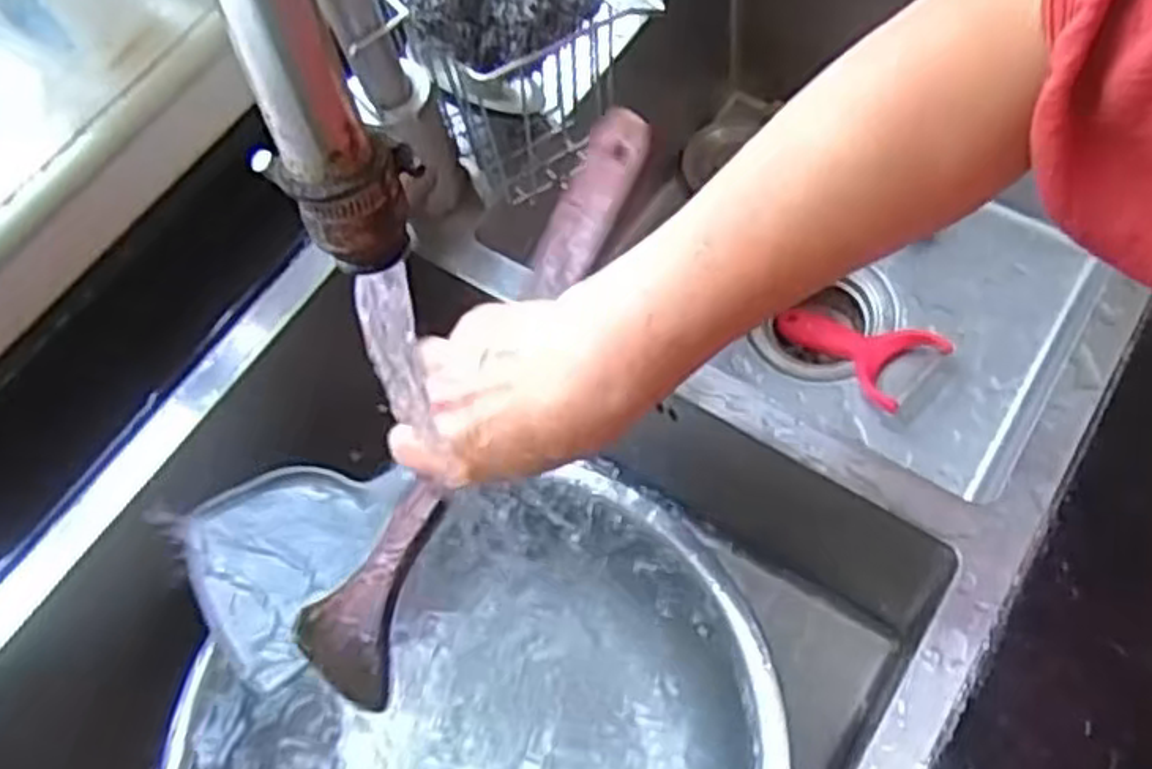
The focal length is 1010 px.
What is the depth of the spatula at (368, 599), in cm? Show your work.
Edges: (613, 107), (336, 691)
Physical size ≈ 29.4 cm
Size in the image = √((613 - 336)² + (691 - 107)²) = 646 px
Depth = focal length · physical size / size in the image = 1010 · 29.4 / 646 = 46.0 cm
